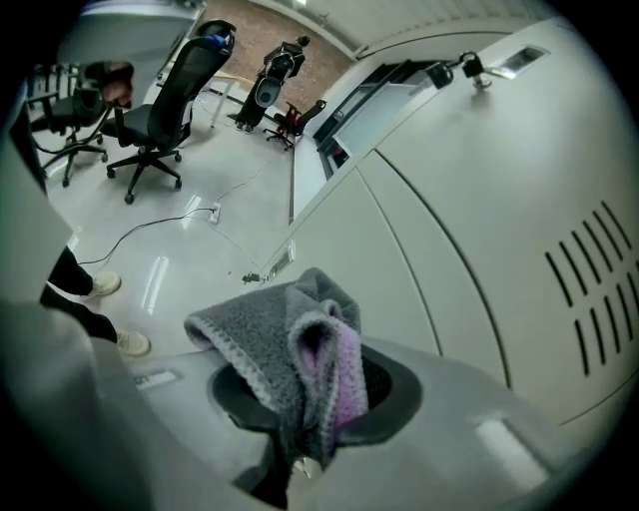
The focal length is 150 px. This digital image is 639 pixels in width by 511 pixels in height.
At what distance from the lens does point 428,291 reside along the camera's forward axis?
0.233 ft

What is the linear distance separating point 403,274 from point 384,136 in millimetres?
152

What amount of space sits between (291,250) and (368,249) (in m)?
0.15

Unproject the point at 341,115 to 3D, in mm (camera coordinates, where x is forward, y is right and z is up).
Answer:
(2029, 381, 2415)

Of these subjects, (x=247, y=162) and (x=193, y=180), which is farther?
(x=247, y=162)

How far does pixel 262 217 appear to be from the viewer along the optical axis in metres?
1.25

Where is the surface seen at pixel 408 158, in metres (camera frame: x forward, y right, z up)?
(0.104, 0.076, 0.082)

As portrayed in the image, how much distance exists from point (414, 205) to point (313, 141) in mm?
3147

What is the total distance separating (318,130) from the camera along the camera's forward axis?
247.6 cm

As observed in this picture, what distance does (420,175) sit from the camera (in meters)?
0.09

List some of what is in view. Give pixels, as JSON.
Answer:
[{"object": "locker door", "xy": [479, 230]}, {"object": "cloth", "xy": [300, 348]}]

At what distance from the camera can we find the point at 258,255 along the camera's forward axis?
41.45 inches

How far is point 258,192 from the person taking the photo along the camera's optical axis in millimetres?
1370

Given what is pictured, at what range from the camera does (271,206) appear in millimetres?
1395

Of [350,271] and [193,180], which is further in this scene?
[193,180]

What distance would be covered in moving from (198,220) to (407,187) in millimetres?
1200

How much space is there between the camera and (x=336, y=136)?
1.92 meters

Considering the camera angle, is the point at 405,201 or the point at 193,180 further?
the point at 193,180
